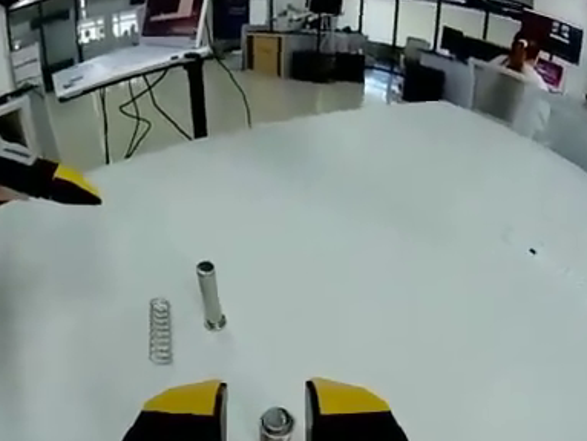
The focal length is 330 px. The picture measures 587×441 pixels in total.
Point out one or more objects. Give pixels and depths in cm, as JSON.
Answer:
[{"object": "bare steel pin", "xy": [207, 294], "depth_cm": 20.4}, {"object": "spring", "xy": [276, 432], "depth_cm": 12.1}]

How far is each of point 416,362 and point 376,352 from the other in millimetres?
31

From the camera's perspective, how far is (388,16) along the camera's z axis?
4.401 metres

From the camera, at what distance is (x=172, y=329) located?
220 millimetres

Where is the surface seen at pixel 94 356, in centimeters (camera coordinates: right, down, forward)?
(-14.5, 9.9, 19.1)

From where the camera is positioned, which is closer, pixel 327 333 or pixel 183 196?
pixel 327 333

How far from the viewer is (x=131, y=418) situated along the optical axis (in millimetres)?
157

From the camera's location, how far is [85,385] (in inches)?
6.67

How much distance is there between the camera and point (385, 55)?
14.954 ft

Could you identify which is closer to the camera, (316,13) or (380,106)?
(380,106)

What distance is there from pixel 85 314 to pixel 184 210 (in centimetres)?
16.7

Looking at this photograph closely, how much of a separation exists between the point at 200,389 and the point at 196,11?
0.565 m

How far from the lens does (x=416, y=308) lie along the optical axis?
9.80 inches

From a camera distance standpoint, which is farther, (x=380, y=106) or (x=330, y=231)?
(x=380, y=106)

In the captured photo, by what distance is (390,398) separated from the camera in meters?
0.183

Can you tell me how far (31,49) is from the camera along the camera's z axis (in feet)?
10.255

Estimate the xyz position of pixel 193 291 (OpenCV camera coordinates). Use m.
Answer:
(-0.081, 0.058, 0.254)

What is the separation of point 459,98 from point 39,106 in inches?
171.12
